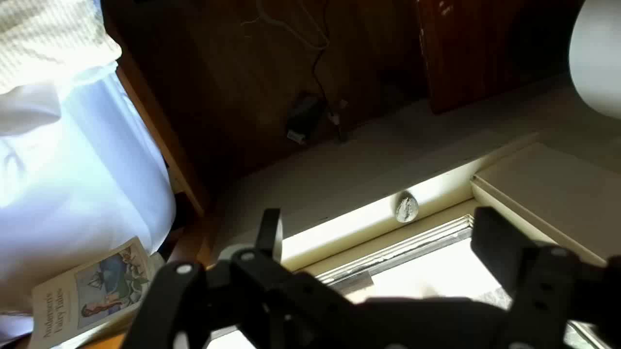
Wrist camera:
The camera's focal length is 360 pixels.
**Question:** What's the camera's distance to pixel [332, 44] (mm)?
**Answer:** 1346 millimeters.

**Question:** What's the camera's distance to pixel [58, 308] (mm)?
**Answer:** 576 millimeters.

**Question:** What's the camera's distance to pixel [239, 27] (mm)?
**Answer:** 1298 millimeters.

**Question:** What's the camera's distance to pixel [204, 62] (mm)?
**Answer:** 1331 millimeters.

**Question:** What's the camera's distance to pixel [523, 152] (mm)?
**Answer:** 755 millimeters.

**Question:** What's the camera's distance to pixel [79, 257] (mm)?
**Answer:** 609 millimeters.

